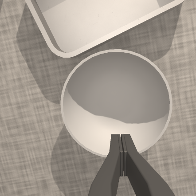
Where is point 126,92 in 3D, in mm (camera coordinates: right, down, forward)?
(40, -7, 296)

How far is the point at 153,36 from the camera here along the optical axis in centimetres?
28.5

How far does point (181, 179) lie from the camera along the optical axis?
1.033 feet

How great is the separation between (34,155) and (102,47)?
0.192m

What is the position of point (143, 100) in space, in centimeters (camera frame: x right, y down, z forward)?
(6.3, 0.4, 29.4)

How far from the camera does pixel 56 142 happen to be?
0.322 m

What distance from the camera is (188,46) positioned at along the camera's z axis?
28.3cm

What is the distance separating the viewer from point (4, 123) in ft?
1.062

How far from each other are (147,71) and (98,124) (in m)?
0.100

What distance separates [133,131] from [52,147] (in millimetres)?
124

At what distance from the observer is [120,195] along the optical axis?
1.075ft

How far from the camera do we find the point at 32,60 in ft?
0.997

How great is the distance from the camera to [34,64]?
0.999ft

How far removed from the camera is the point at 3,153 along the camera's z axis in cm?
33.2

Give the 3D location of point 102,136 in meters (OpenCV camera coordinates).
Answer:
(0.007, 0.053, 0.295)
